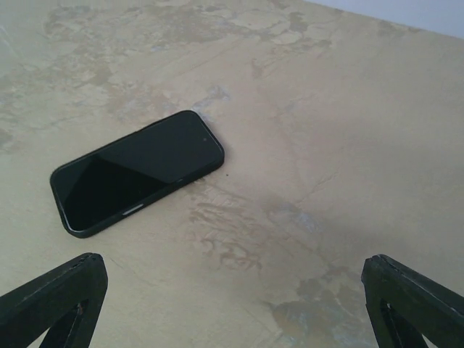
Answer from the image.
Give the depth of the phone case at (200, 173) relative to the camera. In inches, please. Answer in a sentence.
The z-distance from the camera to the phone case at (200, 173) is 10.3 inches.

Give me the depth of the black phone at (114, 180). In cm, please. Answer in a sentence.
The black phone at (114, 180) sits 25.3 centimeters from the camera.

